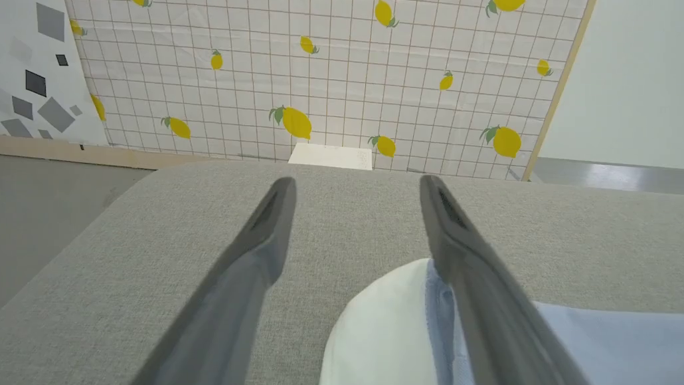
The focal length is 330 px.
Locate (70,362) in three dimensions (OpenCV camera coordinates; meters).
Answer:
(-0.170, 0.107, 0.206)

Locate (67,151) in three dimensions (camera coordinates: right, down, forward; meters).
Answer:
(-0.880, -0.131, 1.011)

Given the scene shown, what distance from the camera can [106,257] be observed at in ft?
0.930

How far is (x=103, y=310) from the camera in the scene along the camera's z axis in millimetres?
237

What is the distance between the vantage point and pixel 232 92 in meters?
0.865

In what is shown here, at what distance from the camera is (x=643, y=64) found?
918 millimetres

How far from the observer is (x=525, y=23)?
0.728 m

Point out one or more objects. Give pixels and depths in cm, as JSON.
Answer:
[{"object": "lemon-tile backdrop panel", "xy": [332, 56], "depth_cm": 79.6}]

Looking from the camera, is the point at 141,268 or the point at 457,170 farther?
the point at 457,170

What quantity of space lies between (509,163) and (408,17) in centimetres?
51.4

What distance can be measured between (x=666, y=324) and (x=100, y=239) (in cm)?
47.7

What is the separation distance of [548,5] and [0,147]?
5.475 feet

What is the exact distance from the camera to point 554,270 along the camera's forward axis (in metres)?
0.282

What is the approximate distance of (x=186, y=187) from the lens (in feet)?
1.238

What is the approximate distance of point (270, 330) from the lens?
0.225 metres

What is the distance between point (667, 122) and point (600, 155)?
22.4 cm

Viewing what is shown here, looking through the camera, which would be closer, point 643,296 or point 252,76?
point 643,296

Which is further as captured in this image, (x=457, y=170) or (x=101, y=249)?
(x=457, y=170)
